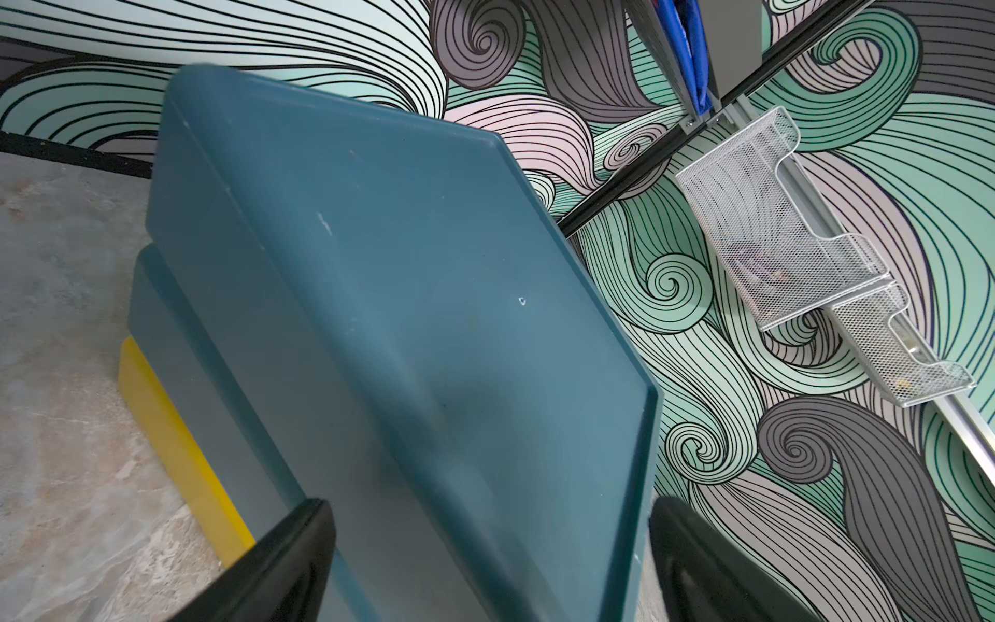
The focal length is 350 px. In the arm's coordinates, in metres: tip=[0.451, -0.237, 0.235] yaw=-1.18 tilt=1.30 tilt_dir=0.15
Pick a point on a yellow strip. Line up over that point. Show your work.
Yellow strip: at (146, 398)
Going straight down, the gripper lands at: (482, 514)
Offset right in the image ≈ -0.103 m
Offset up in the image ≈ 0.076 m
Image right, in the arm's axes = (cos(yaw), sin(yaw)) = (cos(-1.18), sin(-1.18)) = (0.381, -0.925)
Image up, in the arm's axes = (-sin(yaw), cos(yaw)) = (0.925, 0.381)
Move = offset right · image right + offset up · image up = -0.103 · (0.381, -0.925) + 0.076 · (0.925, 0.381) = (0.031, 0.124) m
New position = tip + move = (0.451, -0.237) + (0.031, 0.124) = (0.482, -0.113) m
Length of the move = √(0.031² + 0.124²) = 0.128 m
Lined up to begin with (within 0.02 m)? 0.128 ≥ 0.02, so no
